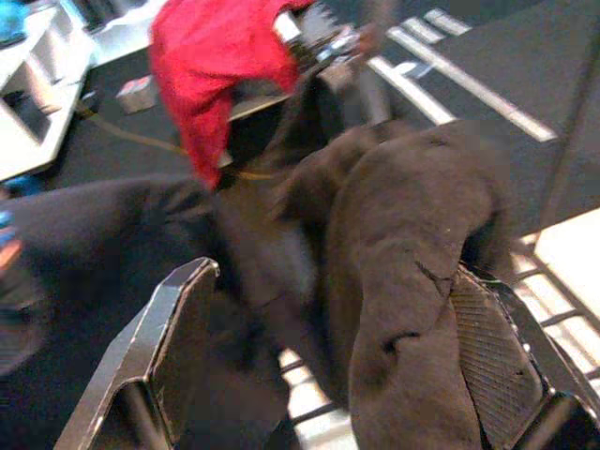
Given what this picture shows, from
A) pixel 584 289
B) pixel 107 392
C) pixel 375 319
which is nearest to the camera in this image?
pixel 107 392

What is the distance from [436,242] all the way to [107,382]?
73 millimetres

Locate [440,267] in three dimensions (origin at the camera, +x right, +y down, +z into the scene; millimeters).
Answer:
(31, 10, 84)

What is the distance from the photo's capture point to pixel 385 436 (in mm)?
91

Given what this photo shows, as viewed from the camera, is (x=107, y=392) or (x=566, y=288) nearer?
(x=107, y=392)

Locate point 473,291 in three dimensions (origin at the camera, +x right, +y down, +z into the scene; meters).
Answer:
(0.038, 0.015, 0.084)

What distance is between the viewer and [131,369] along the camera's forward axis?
6.8cm

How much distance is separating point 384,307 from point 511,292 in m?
0.027

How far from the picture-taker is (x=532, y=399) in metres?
0.066

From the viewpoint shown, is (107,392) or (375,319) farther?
(375,319)

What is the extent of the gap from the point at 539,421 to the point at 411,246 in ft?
0.134

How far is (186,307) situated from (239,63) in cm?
102.7

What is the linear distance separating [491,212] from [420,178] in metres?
0.026

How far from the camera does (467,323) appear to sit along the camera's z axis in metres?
0.083

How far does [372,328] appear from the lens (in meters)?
0.092

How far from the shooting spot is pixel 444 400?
0.261ft

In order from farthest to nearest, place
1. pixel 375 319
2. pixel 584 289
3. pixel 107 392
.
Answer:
1. pixel 584 289
2. pixel 375 319
3. pixel 107 392

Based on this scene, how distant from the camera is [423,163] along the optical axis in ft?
0.323

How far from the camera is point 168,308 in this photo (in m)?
0.080

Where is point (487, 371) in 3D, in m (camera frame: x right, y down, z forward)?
(0.038, 0.030, 0.077)

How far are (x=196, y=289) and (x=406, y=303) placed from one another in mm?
49

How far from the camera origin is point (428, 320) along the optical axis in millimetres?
82

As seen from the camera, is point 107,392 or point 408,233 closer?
point 107,392
